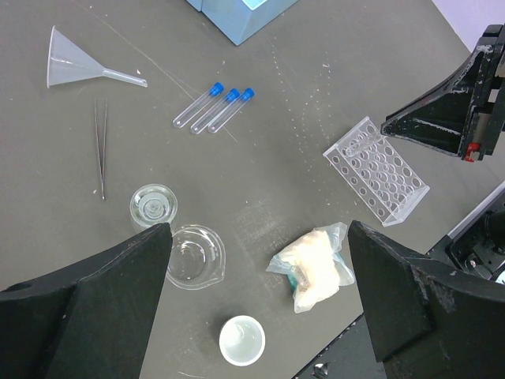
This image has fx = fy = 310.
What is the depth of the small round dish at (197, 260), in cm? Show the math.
Actual size ≈ 6.9 cm
Edges: (192, 289), (203, 226)
Size in pixels = √((203 - 192)² + (289 - 226)²) = 64 px
Distance = focal length · actual size / size in pixels = 310 · 6.9 / 64 = 33.4 cm
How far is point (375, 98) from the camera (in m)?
0.487
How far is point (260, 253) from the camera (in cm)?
36.5
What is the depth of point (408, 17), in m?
0.569
